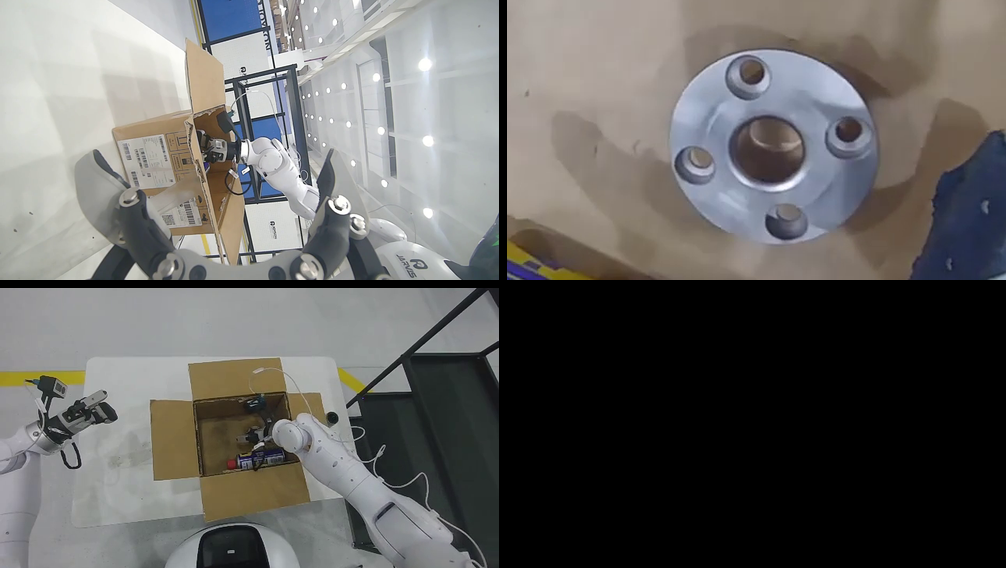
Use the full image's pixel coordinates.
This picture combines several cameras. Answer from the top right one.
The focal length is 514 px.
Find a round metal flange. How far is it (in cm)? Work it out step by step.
Position in the image: (774, 147)
Endpoints: (671, 147), (878, 147)
Size in pixels = 878 − 671 = 207 px
Actual size ≈ 5.5 cm
Depth = focal length × actual size ÷ size in pixels = 514 × 5.5 ÷ 207 = 13.7 cm
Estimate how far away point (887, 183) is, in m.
0.15
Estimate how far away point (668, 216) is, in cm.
17.9
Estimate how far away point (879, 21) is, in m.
0.14
